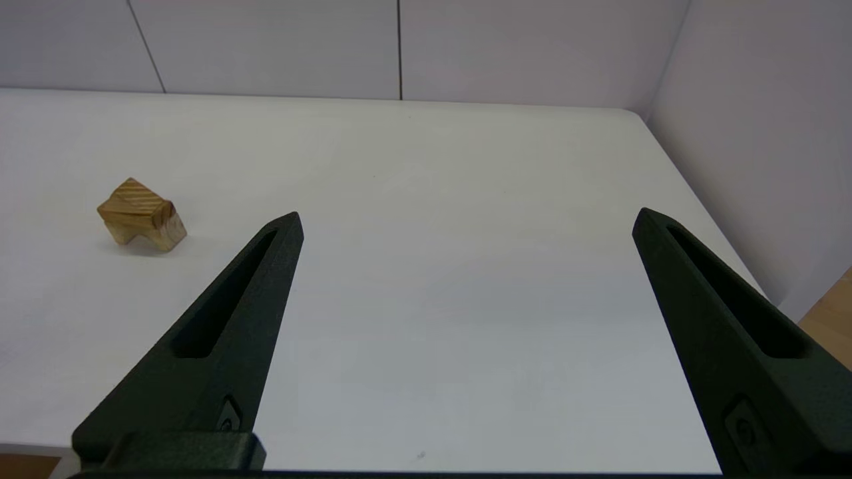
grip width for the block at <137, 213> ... 7.5 cm
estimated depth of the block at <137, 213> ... 38.8 cm
